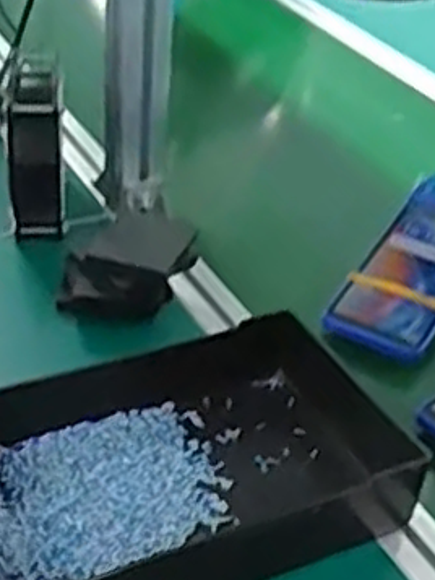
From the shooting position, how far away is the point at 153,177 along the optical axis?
844mm

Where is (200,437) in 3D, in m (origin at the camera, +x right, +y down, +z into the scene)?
(-0.011, 0.093, 0.612)

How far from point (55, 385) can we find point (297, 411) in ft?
0.534

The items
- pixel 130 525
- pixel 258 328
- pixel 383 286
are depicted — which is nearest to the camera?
pixel 130 525

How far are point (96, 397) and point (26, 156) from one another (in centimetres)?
25.1

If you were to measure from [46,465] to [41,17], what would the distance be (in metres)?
1.361

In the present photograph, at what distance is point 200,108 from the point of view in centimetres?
167.6

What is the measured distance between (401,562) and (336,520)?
0.058m

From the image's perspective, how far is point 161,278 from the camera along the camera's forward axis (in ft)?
2.359

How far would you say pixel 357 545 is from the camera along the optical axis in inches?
21.90

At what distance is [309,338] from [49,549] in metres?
0.235

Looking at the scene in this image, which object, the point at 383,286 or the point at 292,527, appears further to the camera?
the point at 383,286

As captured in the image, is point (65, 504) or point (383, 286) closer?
point (65, 504)

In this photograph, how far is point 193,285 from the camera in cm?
75.5

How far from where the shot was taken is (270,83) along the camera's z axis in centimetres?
177.3

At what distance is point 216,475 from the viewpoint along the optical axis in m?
0.587

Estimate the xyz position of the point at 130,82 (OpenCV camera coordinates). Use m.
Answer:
(-0.069, -0.164, 0.800)

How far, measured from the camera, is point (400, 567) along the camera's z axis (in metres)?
0.561

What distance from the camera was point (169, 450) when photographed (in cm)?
60.0

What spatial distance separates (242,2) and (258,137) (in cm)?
25.3

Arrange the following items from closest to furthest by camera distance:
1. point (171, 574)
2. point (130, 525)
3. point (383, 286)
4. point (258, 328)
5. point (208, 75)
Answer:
point (171, 574) < point (130, 525) < point (258, 328) < point (383, 286) < point (208, 75)

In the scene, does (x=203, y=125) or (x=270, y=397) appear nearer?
(x=270, y=397)

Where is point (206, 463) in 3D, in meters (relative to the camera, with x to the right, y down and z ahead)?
(-0.006, 0.107, 0.593)
